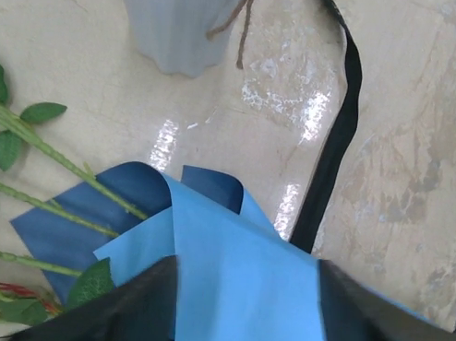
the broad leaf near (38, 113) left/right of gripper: left
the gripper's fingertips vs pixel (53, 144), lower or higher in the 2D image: lower
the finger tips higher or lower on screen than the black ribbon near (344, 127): lower
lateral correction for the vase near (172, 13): left
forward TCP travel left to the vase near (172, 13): 128mm
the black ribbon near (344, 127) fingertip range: 233mm
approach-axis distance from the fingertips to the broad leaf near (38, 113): 158mm
